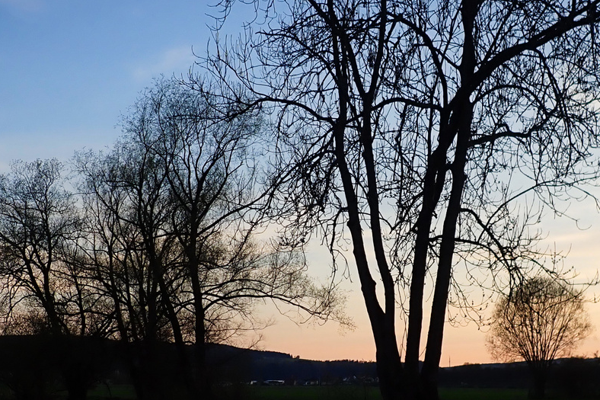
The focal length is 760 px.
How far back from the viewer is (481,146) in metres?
15.0

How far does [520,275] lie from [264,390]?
40.0 meters

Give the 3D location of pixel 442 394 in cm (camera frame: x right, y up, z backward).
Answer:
(822, -1128, -4377)

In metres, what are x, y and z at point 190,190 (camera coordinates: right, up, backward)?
(-4.54, 0.38, -31.50)

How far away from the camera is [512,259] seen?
1451cm

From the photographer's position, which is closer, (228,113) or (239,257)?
(228,113)

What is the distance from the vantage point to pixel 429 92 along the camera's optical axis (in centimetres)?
1566

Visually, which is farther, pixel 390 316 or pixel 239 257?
pixel 239 257

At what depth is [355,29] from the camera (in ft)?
51.5

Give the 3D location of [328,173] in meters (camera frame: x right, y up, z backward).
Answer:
(0.57, 0.52, -15.79)

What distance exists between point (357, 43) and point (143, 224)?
18454 mm

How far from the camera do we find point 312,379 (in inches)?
3057

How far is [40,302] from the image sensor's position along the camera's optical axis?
37199 mm

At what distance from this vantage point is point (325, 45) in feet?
54.0

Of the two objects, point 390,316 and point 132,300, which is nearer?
point 390,316

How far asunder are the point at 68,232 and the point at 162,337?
8.65 metres

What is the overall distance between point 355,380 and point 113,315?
11.2 m

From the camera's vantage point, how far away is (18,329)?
34.6 meters

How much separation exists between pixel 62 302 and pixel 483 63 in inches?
1042

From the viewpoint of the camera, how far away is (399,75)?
49.6 feet

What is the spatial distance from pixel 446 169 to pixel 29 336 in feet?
80.8
